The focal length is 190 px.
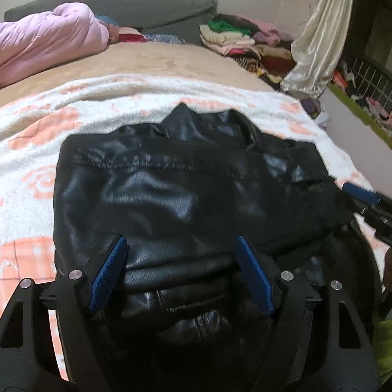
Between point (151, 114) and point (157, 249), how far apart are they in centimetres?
25.5

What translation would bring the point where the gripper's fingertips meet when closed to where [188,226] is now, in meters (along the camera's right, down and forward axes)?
(0.005, -0.008, 0.018)

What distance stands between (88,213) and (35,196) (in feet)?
0.333

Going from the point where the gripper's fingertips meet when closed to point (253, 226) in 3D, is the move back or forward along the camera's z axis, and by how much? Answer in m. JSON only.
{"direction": "forward", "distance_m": 0.043}

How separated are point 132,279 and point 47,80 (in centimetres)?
66.1

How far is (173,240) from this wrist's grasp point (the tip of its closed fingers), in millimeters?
9

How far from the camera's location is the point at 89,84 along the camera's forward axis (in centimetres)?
32.7

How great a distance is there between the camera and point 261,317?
13.4cm

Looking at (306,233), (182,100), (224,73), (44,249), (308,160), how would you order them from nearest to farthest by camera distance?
(44,249) < (306,233) < (308,160) < (182,100) < (224,73)

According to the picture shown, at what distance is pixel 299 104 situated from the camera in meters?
0.649

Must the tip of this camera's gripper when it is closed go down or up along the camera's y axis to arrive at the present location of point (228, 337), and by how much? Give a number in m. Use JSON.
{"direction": "down", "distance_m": 0.085}

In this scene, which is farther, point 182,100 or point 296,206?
point 182,100

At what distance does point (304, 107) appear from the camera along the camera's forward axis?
1.280m

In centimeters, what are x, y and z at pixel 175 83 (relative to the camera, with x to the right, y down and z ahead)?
(-4.9, -29.5, 42.4)

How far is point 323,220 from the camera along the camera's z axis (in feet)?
0.692

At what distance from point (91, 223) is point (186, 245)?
7.6 centimetres

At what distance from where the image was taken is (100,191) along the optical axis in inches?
5.77

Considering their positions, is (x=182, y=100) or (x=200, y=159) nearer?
(x=200, y=159)

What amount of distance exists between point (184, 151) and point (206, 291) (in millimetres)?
140

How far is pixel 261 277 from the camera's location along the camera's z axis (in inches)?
2.99

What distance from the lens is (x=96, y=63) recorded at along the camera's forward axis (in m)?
0.511

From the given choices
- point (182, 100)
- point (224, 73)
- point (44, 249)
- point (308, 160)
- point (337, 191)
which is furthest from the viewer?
point (224, 73)

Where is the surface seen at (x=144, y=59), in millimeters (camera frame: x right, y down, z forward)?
(-210, -594, 628)

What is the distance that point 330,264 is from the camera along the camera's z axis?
19.3 cm

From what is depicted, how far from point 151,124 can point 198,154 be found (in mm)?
103

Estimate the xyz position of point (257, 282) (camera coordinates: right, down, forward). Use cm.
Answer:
(3.0, 4.1, 7.9)

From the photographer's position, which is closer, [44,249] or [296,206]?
[44,249]
